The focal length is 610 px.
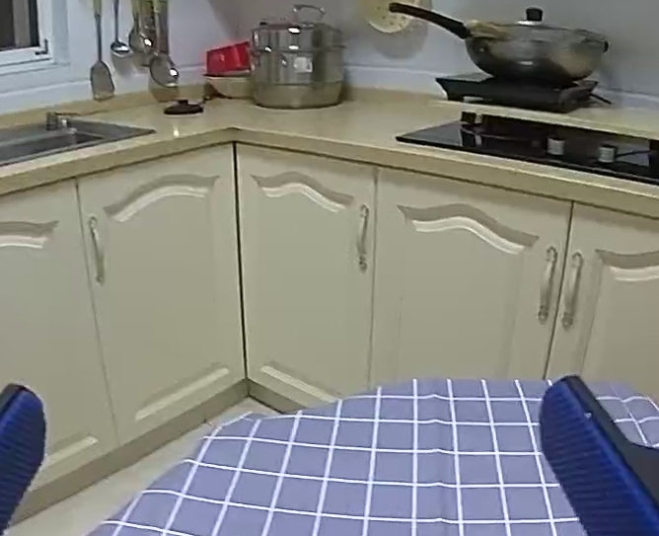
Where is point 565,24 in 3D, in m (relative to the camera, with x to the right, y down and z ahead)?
(0.620, -0.613, 1.393)

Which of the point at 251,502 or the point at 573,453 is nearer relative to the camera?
the point at 573,453

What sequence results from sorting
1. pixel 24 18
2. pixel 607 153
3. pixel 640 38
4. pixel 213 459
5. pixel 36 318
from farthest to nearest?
pixel 24 18, pixel 640 38, pixel 36 318, pixel 607 153, pixel 213 459

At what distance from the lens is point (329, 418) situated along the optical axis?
1.710ft

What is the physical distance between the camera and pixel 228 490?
435 mm

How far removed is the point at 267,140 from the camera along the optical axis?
1375 millimetres

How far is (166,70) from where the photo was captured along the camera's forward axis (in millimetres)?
1845

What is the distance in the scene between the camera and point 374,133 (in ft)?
4.360

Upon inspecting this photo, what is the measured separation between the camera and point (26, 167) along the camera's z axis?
1.052 meters

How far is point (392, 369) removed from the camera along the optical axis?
135.1 cm

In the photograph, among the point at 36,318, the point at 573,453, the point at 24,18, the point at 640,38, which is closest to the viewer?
the point at 573,453

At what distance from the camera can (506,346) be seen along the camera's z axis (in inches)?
45.17

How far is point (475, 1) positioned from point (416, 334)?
3.034 ft

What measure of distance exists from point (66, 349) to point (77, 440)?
241mm

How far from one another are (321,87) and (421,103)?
29.5 cm

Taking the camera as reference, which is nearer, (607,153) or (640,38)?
(607,153)

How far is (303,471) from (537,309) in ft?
2.451

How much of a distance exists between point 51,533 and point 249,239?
86.8cm

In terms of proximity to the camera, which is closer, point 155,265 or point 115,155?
point 115,155

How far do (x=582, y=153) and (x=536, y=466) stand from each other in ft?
2.536

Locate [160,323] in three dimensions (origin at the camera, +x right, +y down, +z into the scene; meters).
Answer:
(-0.397, 0.134, 1.394)

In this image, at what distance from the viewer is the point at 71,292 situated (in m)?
1.177

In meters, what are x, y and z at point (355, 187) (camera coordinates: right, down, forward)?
(0.055, -0.168, 1.261)
